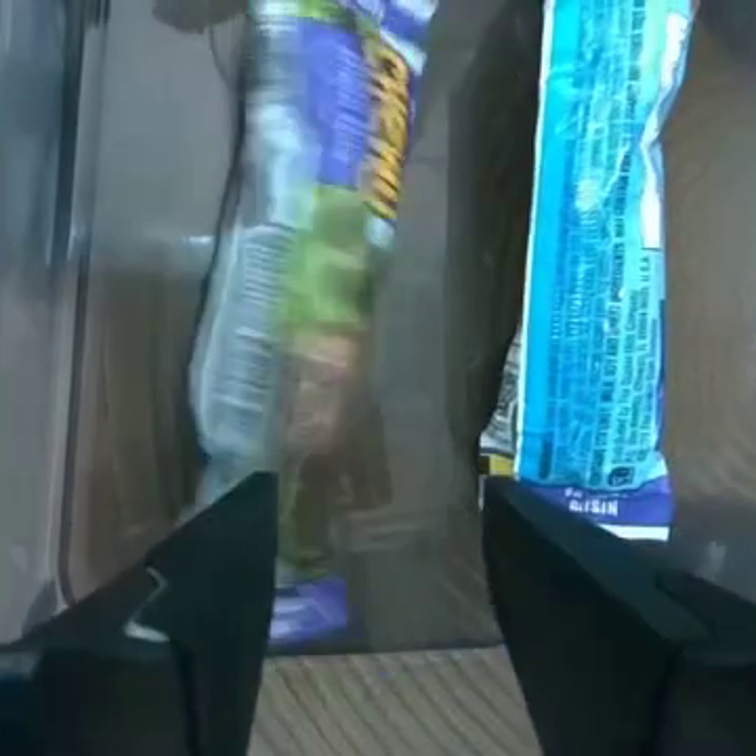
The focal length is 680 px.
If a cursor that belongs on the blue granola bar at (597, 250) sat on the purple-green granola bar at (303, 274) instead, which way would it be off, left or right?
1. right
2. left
2. left
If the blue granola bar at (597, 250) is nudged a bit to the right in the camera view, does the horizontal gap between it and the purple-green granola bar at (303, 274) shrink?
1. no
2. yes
1. no
